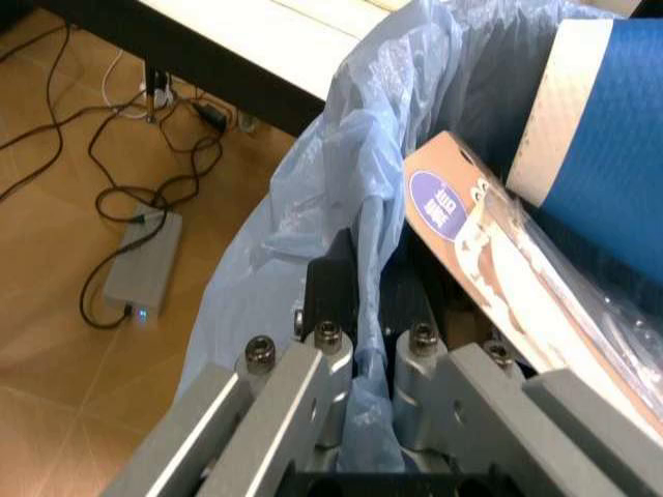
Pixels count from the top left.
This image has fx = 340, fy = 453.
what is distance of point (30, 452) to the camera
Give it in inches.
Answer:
26.5 in.
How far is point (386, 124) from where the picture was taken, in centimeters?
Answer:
12.7 cm.
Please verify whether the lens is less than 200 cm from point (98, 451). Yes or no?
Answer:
Yes.
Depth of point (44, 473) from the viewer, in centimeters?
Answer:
66.7 cm.
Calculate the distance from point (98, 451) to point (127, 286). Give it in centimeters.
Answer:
29.1 cm.
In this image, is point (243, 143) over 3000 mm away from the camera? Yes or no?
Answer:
No.
